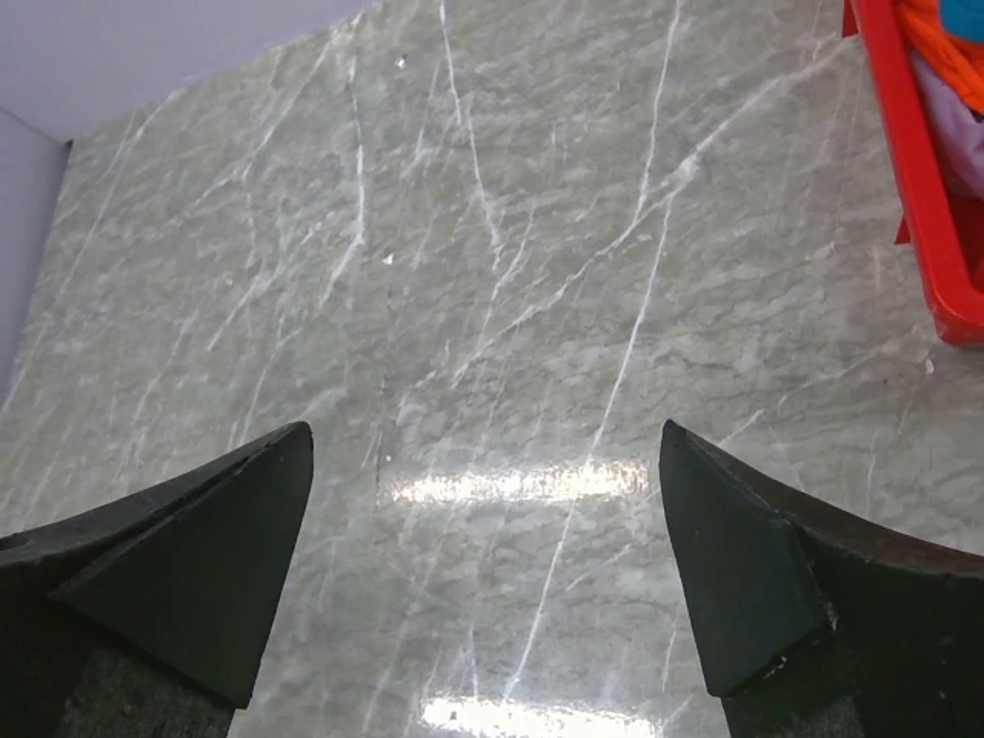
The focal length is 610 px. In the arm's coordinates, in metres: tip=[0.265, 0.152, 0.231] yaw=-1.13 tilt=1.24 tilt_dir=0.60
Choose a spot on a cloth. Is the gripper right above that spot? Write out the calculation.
Cloth: at (958, 131)
Spot straight below the gripper: (668, 515)
Offset right in the picture ≈ 0.160 m
Offset up in the picture ≈ 0.168 m
Picture right, in the arm's axes = (cos(yaw), sin(yaw)) = (cos(-1.13), sin(-1.13)) = (0.427, -0.904)
Picture up, in the arm's axes = (-sin(yaw), cos(yaw)) = (0.904, 0.427)
Move = offset right × picture right + offset up × picture up = 0.160 × (0.427, -0.904) + 0.168 × (0.904, 0.427) = (0.220, -0.073) m
New position = tip + move = (0.265, 0.152) + (0.220, -0.073) = (0.485, 0.079) m
Length of the move = √(0.220² + (-0.073)²) = 0.232 m
Lined up (within 0.02 m)? 0.232 ≥ 0.02, so no
